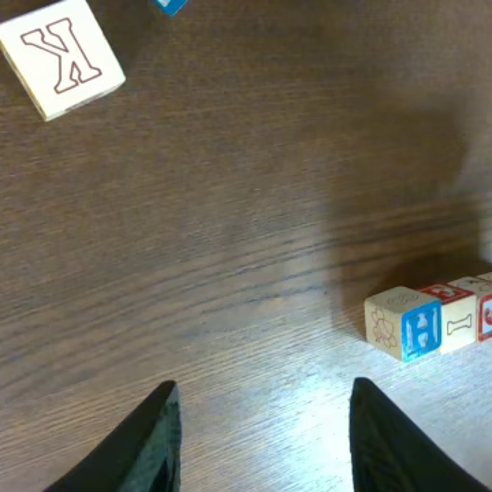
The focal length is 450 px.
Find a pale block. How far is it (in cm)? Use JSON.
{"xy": [457, 299], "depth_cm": 25.8}
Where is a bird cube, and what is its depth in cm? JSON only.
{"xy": [402, 312], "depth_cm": 24.1}
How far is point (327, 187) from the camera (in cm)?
24.2
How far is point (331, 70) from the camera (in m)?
0.23
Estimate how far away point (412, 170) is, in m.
0.27
